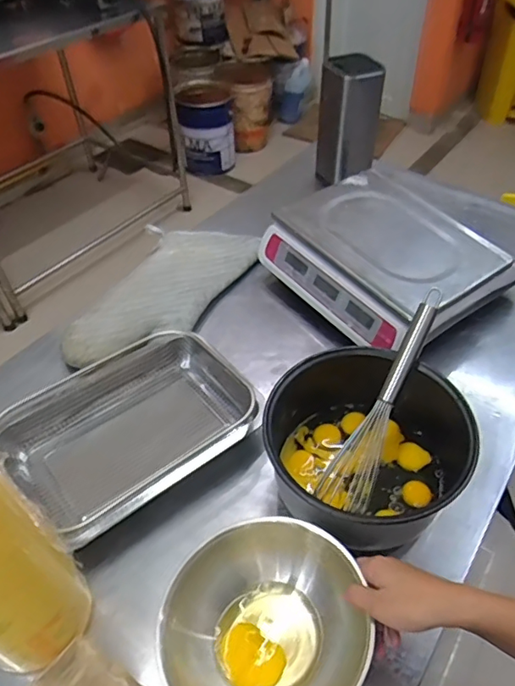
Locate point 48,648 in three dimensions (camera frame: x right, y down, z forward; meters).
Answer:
(-0.197, 0.291, 0.518)

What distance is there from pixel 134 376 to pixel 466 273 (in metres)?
0.511

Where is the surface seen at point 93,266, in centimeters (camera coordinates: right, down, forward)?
(-66.1, -31.0, 228.8)

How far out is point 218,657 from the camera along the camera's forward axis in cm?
51.9

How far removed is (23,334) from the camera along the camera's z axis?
85.71 inches

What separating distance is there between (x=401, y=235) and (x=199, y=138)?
213.8 centimetres

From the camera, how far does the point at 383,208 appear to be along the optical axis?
91.4 centimetres

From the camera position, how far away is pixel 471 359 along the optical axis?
82.1 cm

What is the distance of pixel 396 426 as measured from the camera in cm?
69.9

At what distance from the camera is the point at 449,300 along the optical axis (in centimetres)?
77.4

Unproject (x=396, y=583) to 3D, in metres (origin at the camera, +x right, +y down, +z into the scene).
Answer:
(0.123, 0.213, 0.456)

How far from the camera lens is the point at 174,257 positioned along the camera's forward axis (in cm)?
97.5

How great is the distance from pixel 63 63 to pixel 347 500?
2480 millimetres

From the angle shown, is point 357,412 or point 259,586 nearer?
point 259,586

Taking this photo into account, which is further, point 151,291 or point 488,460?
point 151,291

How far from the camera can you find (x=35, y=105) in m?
2.505

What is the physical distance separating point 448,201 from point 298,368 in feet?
2.279

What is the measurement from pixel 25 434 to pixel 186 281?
0.360 meters

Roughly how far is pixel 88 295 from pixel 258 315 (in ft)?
5.053

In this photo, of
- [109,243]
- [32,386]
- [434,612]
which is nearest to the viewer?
[434,612]

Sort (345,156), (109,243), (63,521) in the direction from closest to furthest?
(63,521), (345,156), (109,243)

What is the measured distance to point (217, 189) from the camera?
277.0cm

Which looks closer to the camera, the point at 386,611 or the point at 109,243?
the point at 386,611
